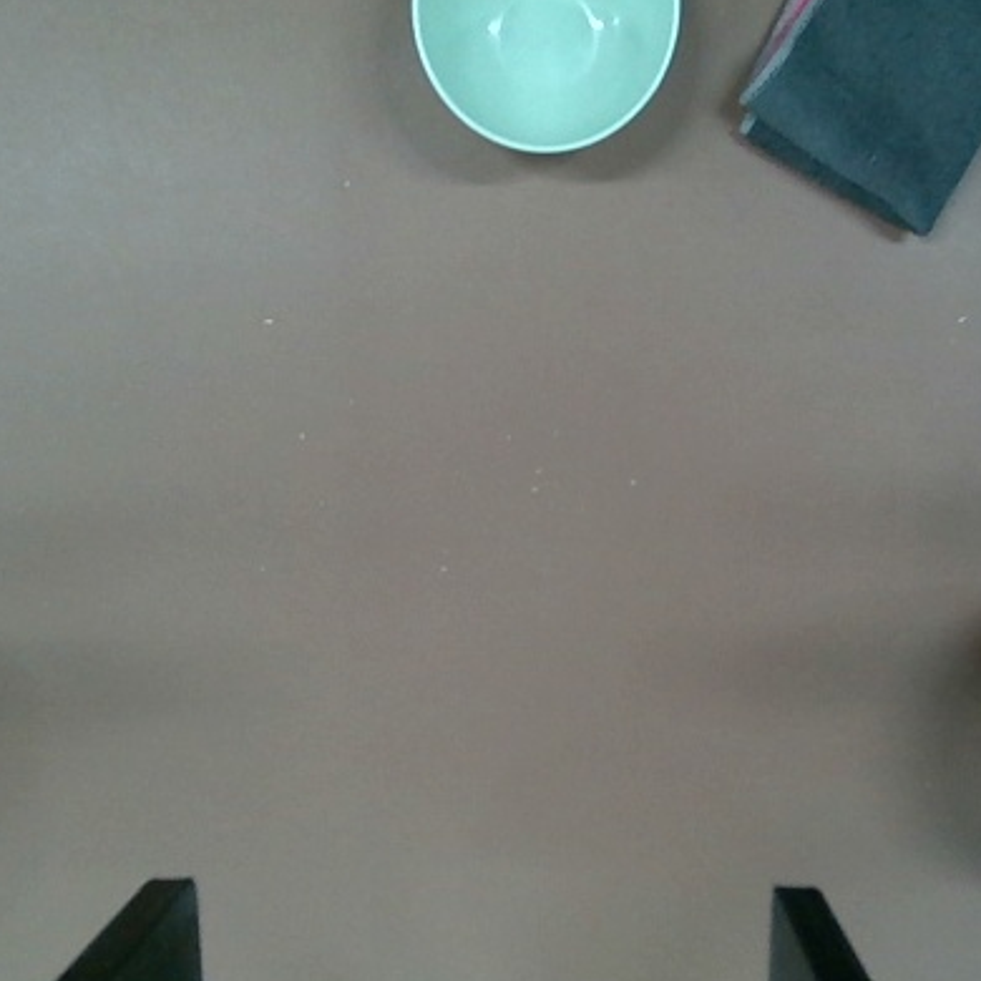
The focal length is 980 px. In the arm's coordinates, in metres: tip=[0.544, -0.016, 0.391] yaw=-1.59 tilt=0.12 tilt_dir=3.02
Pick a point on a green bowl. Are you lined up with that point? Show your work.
Green bowl: at (542, 41)
Spot straight below the gripper: (539, 498)
Error right in the image ≈ 0.006 m
Error up in the image ≈ 0.227 m
Image right, in the arm's axes = (cos(yaw), sin(yaw)) = (cos(-1.59), sin(-1.59)) = (-0.019, -1.000)
Image up, in the arm's axes = (-sin(yaw), cos(yaw)) = (1.000, -0.019)
Move = error right × image right + error up × image up = 0.006 × (-0.019, -1.000) + 0.227 × (1.000, -0.019) = (0.227, -0.010) m
Target = tip + move = (0.544, -0.016) + (0.227, -0.010) = (0.771, -0.026) m
Distance to move = √(0.227² + (-0.010)²) = 0.227 m
Lined up (within 0.02 m)? 0.227 ≥ 0.02, so no
